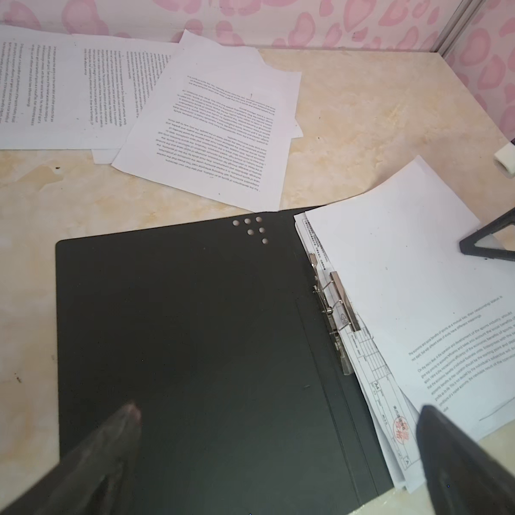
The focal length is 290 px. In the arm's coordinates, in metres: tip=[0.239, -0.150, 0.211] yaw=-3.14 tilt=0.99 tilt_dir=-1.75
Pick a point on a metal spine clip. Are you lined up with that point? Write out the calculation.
Metal spine clip: pixel (327, 310)
Going straight down, the gripper lands at: (218, 425)
Error right in the image ≈ 0.114 m
Error up in the image ≈ 0.109 m
Image right, in the arm's axes = (cos(yaw), sin(yaw)) = (cos(-3.14), sin(-3.14)) = (-1.000, -0.002)
Image up, in the arm's axes = (-sin(yaw), cos(yaw)) = (0.002, -1.000)
Move = error right * image right + error up * image up = 0.114 * (-1.000, -0.002) + 0.109 * (0.002, -1.000) = (-0.114, -0.109) m
New position = tip + move = (0.239, -0.150) + (-0.114, -0.109) = (0.125, -0.259) m
Distance to move = sqrt((-0.114)^2 + (-0.109)^2) = 0.158 m
Lined up (within 0.02 m)? 0.158 >= 0.02, so no
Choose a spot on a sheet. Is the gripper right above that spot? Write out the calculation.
Sheet: pixel (473, 335)
Going straight down, the gripper lands at: (218, 425)
Error right in the image ≈ 0.322 m
Error up in the image ≈ 0.094 m
Image right, in the arm's axes = (cos(yaw), sin(yaw)) = (cos(-3.14), sin(-3.14)) = (-1.000, -0.002)
Image up, in the arm's axes = (-sin(yaw), cos(yaw)) = (0.002, -1.000)
Move = error right * image right + error up * image up = 0.322 * (-1.000, -0.002) + 0.094 * (0.002, -1.000) = (-0.322, -0.095) m
New position = tip + move = (0.239, -0.150) + (-0.322, -0.095) = (-0.083, -0.245) m
Distance to move = sqrt((-0.322)^2 + (-0.095)^2) = 0.336 m
Lined up (within 0.02 m)? 0.336 >= 0.02, so no
